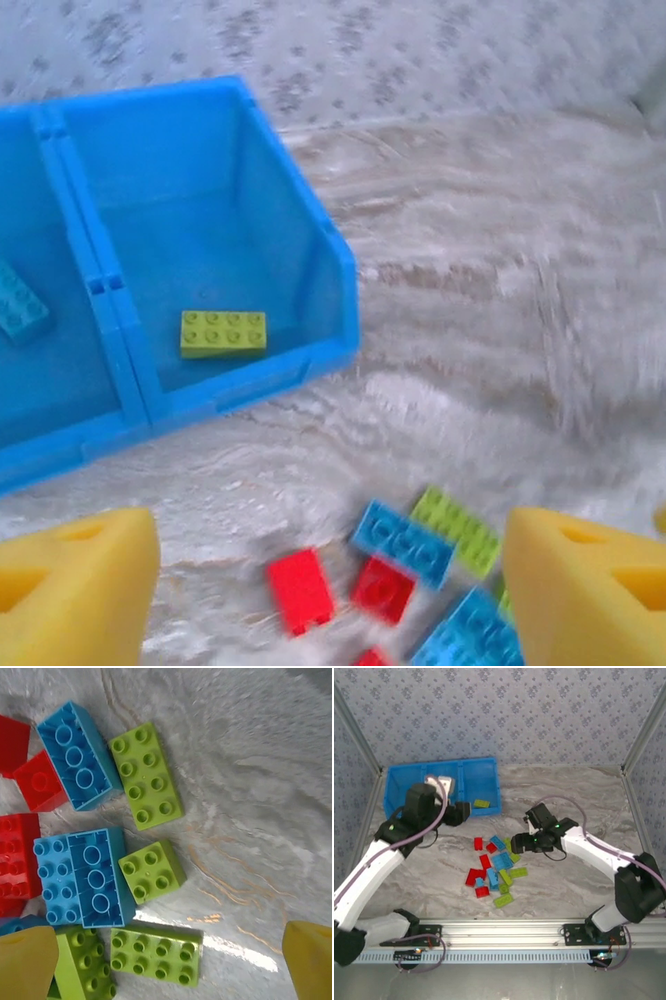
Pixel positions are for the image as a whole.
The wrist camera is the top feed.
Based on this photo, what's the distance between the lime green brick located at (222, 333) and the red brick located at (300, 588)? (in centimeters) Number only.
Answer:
18.8
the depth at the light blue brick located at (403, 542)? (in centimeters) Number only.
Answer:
36.0
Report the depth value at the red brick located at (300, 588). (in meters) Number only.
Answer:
0.322
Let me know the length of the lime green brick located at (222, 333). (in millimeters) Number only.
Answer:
64
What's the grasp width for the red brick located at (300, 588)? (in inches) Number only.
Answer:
1.3
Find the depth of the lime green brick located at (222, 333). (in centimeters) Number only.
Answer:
41.5
